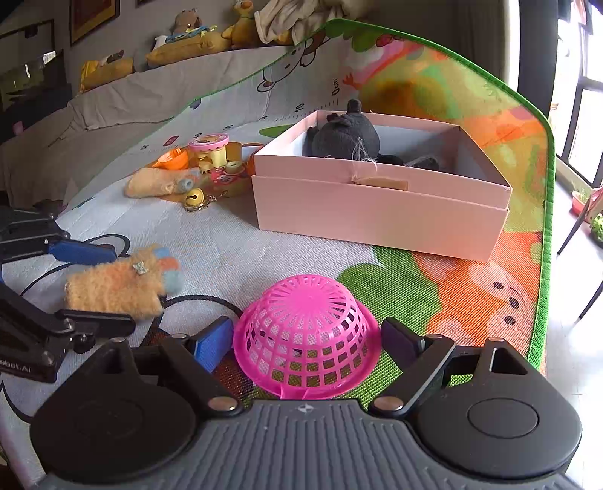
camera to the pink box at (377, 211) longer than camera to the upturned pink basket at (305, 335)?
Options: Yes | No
Yes
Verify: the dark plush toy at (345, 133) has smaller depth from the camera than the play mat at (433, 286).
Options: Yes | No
No
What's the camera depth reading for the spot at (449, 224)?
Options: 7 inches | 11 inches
7 inches
